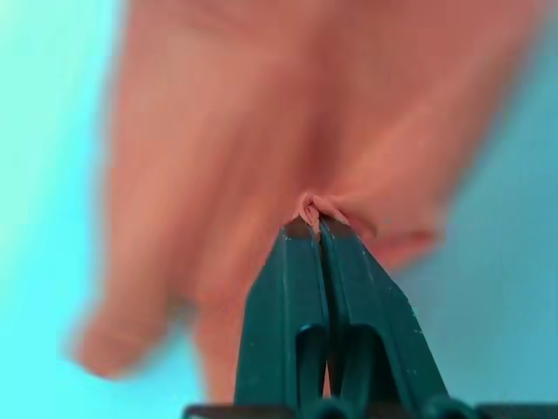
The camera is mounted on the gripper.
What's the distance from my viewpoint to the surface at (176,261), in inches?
The surface at (176,261) sits about 5.6 in away.
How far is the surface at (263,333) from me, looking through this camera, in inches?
The surface at (263,333) sits about 2.4 in away.
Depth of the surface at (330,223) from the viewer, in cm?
Maybe 8.5 cm.
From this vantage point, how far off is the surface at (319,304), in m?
I'd estimate 0.064 m.
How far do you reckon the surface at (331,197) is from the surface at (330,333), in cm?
It's about 4.2 cm.
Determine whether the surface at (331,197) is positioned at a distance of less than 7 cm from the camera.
No
